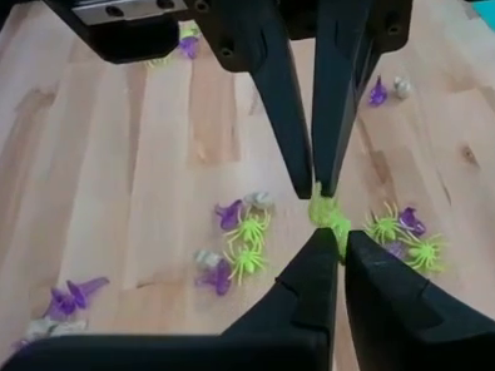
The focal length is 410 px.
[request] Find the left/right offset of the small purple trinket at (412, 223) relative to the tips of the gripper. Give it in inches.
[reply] right by 2.3 in
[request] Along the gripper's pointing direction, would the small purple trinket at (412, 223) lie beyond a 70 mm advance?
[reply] yes
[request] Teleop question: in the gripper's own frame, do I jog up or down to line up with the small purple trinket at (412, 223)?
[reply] down
